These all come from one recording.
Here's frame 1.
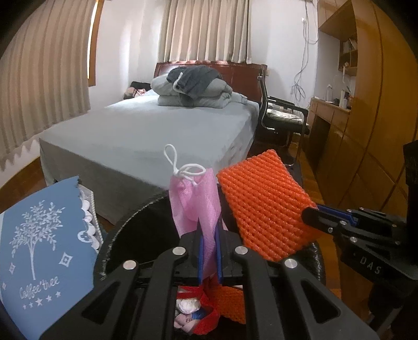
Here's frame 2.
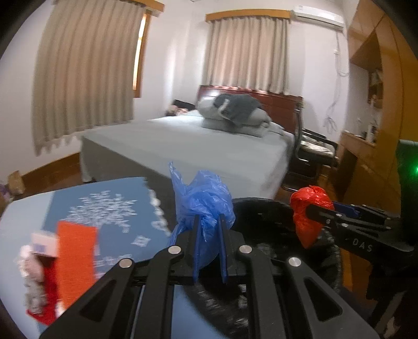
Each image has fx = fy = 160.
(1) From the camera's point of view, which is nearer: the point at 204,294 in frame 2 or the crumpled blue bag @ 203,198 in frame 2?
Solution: The crumpled blue bag @ 203,198 in frame 2
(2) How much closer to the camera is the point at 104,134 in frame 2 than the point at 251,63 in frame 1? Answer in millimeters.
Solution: 575 mm
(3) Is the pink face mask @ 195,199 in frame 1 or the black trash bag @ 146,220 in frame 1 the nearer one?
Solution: The pink face mask
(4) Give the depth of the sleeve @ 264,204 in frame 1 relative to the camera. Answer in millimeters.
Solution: 172 mm
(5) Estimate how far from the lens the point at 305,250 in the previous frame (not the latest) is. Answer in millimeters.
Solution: 203 mm
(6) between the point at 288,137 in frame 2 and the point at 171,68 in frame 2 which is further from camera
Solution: The point at 171,68 in frame 2
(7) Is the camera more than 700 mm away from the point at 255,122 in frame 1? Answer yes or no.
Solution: Yes
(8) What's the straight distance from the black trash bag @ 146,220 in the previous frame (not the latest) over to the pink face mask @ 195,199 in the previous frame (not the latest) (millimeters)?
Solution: 184 mm
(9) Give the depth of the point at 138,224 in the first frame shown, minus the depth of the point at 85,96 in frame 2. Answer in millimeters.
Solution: -1098 mm
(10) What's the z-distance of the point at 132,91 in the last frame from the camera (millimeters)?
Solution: 1915 mm
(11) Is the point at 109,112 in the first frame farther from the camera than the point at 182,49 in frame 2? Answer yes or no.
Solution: No
